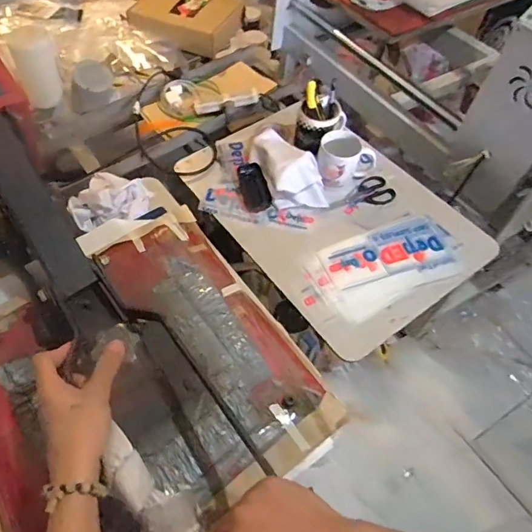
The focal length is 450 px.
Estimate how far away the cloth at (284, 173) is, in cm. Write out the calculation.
Opposite edges: (269, 128), (312, 208)
Physical span across the view ≈ 18.7 cm
Span in the image = sqrt((312 - 269)^2 + (208 - 128)^2) = 91 px
Distance = focal length * physical span / span in the image = 450 * 18.7 / 91 = 92.5 cm
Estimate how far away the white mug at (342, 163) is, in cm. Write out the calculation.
Opposite edges: (346, 129), (346, 188)
Physical span across the view ≈ 12.1 cm
Span in the image = 188 - 129 = 59 px
Distance = focal length * physical span / span in the image = 450 * 12.1 / 59 = 92.3 cm
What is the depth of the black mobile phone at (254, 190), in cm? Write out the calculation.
Opposite edges: (243, 163), (262, 212)
Physical span across the view ≈ 10.7 cm
Span in the image = sqrt((262 - 243)^2 + (212 - 163)^2) = 53 px
Distance = focal length * physical span / span in the image = 450 * 10.7 / 53 = 90.8 cm
